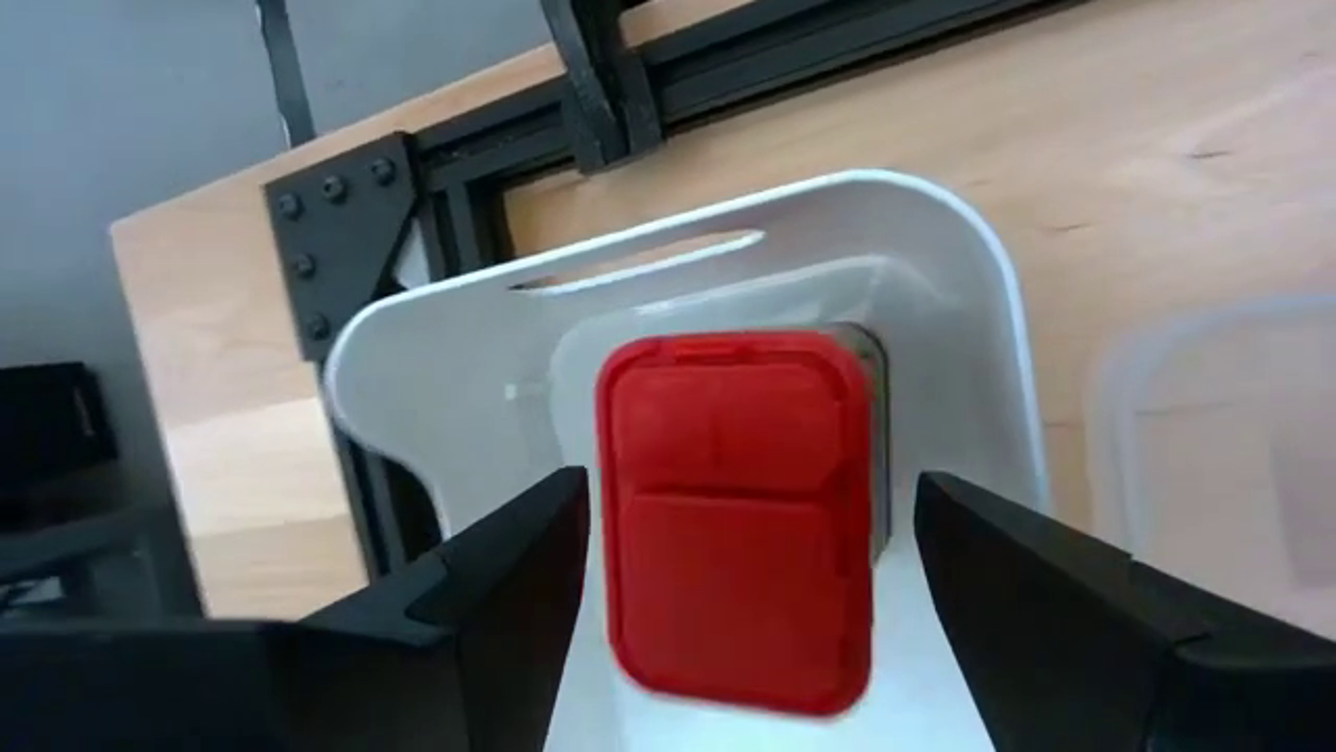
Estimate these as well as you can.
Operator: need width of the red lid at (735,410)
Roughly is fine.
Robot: I'd say 2 inches.
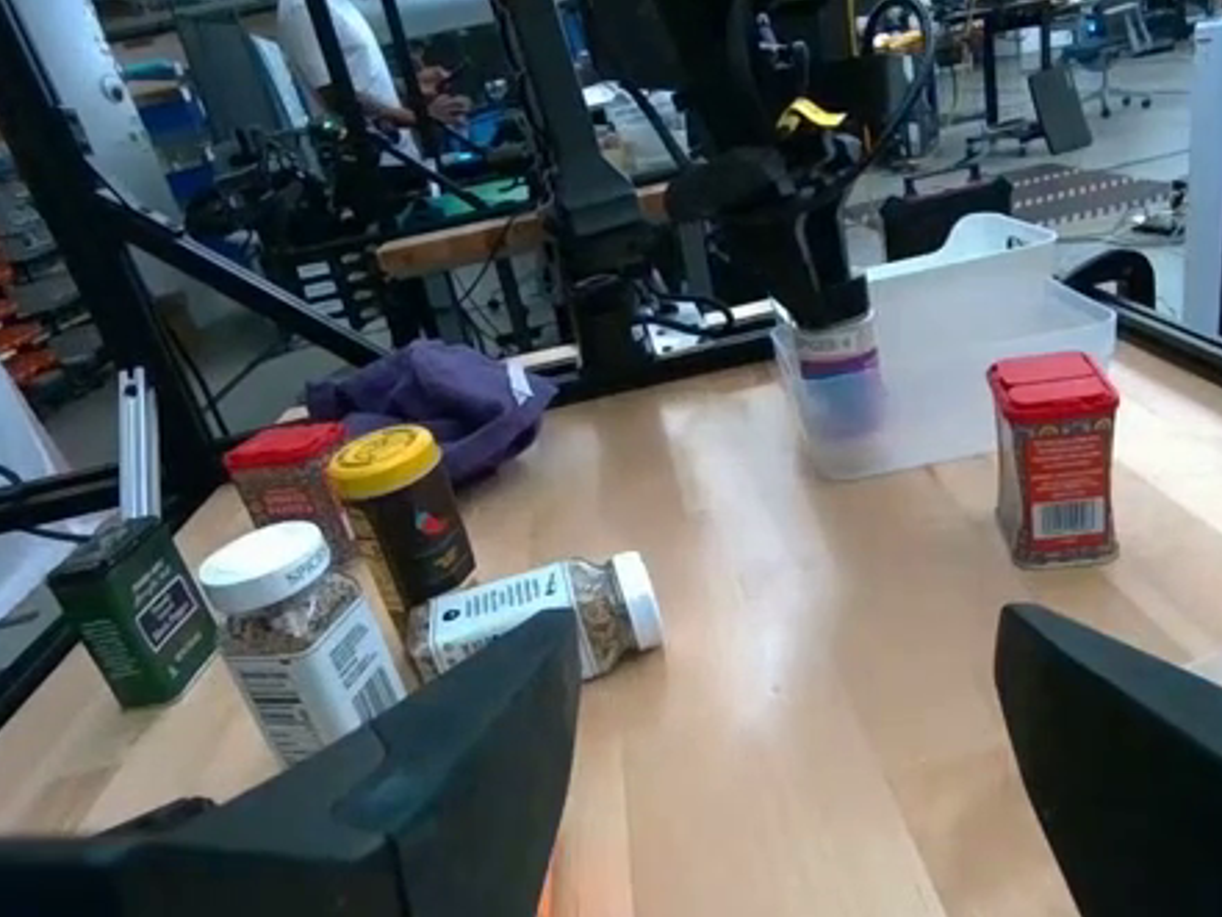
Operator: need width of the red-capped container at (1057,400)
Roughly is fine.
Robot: I'd say 2 inches.
